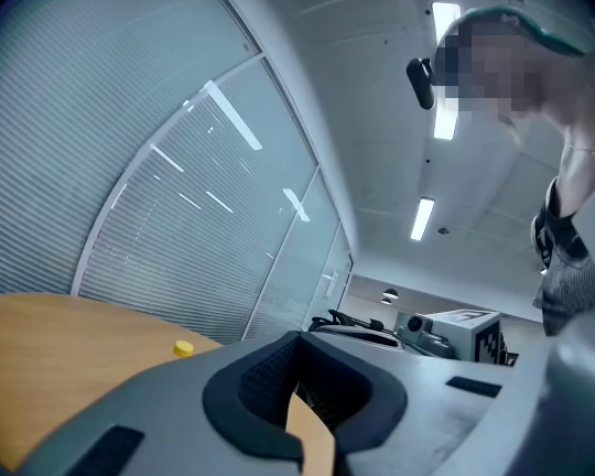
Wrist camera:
The nearer to the camera, of the yellow cap at pixel (184,349) and the spot at pixel (198,304), is the yellow cap at pixel (184,349).
The spot at pixel (289,145) has a depth from the camera of 127 cm.
The offset in depth of the spot at pixel (390,163) relative to the spot at pixel (219,114) is 160 cm.
Between the spot at pixel (366,294) and the spot at pixel (352,152), the more distant from the lens is the spot at pixel (366,294).
The spot at pixel (360,310) has a depth from the camera of 488 cm.
The vector from the yellow cap at pixel (184,349) to the spot at pixel (366,294) has a length of 541 cm.
